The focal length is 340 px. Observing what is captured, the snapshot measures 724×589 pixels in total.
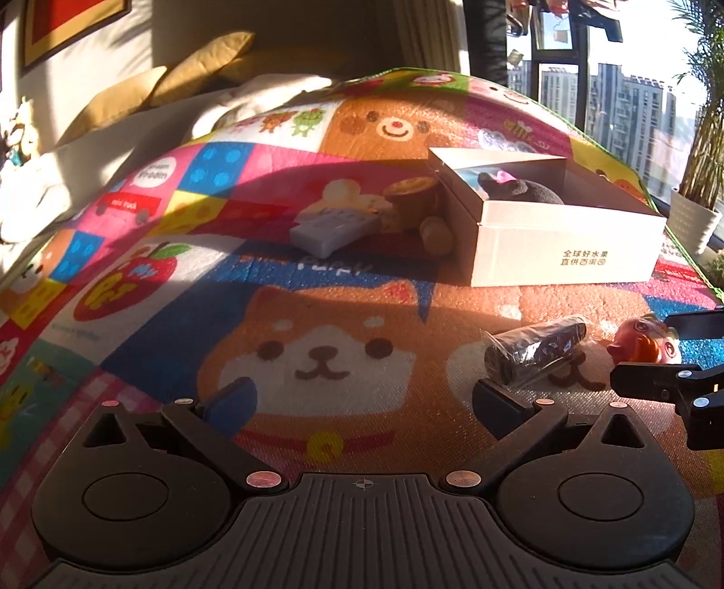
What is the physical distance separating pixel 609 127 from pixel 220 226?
2.898m

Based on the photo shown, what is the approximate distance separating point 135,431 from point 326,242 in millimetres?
235

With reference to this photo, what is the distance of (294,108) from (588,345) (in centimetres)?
52.5

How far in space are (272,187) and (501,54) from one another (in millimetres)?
1013

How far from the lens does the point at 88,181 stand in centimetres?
90.9

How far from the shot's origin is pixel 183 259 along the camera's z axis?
29.9cm

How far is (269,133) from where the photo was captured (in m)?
0.449

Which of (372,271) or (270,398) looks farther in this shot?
(372,271)

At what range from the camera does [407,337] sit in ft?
0.676

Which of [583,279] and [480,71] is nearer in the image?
[583,279]

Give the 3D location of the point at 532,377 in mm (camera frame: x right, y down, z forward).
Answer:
(92, 43, 165)

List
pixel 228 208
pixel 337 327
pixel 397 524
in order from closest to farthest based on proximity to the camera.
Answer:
1. pixel 397 524
2. pixel 337 327
3. pixel 228 208

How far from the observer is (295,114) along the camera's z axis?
467 millimetres

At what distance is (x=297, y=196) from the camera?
0.418m

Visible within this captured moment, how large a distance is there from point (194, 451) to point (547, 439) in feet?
0.291

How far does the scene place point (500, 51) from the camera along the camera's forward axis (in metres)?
0.862

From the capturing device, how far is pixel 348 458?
5.47 inches

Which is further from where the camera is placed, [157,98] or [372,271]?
[157,98]

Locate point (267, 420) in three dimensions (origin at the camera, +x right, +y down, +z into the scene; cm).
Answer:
(-4.7, 6.0, 15.6)

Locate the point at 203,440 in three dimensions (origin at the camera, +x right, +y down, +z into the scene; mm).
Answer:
(-38, 34, 70)

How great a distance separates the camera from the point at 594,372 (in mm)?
168

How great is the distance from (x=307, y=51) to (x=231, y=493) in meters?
1.157

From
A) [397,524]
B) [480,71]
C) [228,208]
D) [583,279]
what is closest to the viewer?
[397,524]
